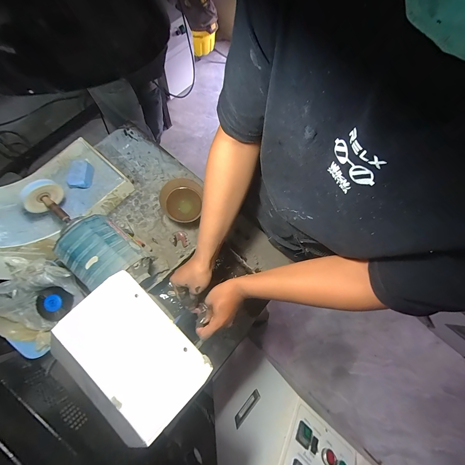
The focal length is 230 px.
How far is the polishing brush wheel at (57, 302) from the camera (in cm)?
56.3
